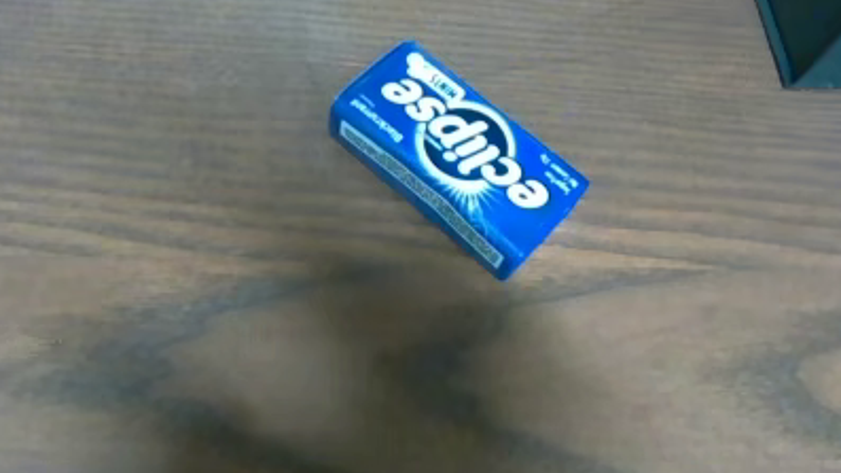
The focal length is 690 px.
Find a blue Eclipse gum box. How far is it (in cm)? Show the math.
Position in the image: (492, 185)
Edge pixels: (362, 75), (548, 233)
Size in pixels = √((548 − 362)² + (233 − 75)²) = 244 px
Physical size ≈ 7.6 cm
Depth = focal length × physical size ÷ size in pixels = 690 × 7.6 ÷ 244 = 21.5 cm
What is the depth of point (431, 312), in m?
0.21
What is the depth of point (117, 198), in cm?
22.1
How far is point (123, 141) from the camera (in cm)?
22.9
